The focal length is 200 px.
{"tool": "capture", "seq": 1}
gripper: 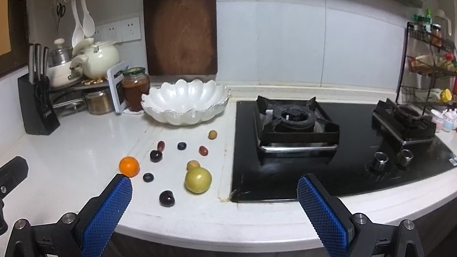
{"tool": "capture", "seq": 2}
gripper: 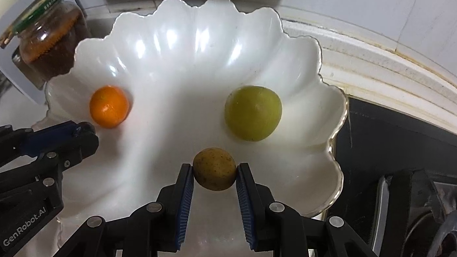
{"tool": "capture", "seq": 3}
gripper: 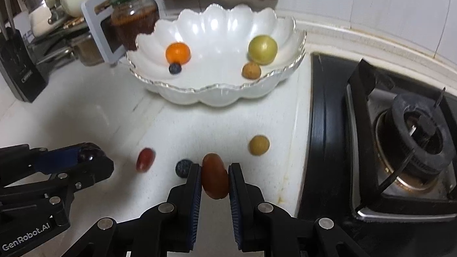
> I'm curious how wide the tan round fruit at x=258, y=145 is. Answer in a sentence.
The real width of the tan round fruit at x=258, y=145 is roughly 26mm.
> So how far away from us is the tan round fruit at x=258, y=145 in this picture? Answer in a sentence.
The image puts the tan round fruit at x=258, y=145 at a depth of 211mm.
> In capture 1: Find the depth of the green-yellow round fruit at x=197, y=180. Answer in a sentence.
The camera is separated from the green-yellow round fruit at x=197, y=180 by 335mm.
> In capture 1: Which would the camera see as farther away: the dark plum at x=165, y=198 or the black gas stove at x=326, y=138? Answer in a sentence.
Out of the dark plum at x=165, y=198 and the black gas stove at x=326, y=138, the one further from the camera is the black gas stove.
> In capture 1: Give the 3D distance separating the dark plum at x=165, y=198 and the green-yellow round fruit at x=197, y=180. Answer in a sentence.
The 3D distance between the dark plum at x=165, y=198 and the green-yellow round fruit at x=197, y=180 comes to 64mm.
